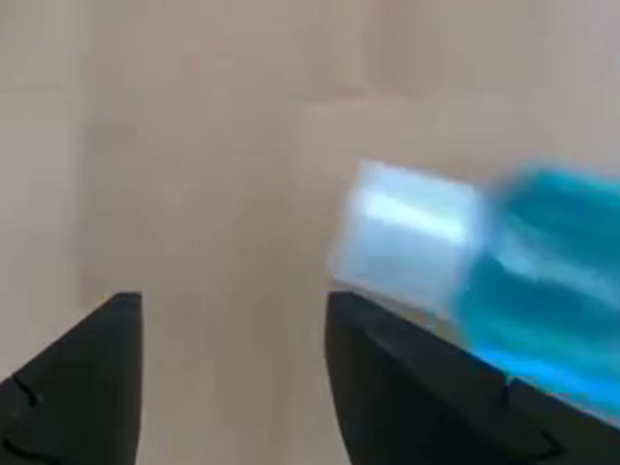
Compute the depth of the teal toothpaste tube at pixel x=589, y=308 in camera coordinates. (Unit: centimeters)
11.3 cm
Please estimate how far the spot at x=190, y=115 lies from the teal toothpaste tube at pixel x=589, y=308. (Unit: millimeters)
80 mm
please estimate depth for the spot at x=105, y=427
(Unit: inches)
2.8 in
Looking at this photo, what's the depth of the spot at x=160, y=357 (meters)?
0.143 m
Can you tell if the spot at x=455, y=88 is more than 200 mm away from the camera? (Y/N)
N
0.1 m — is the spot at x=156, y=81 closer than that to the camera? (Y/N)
N
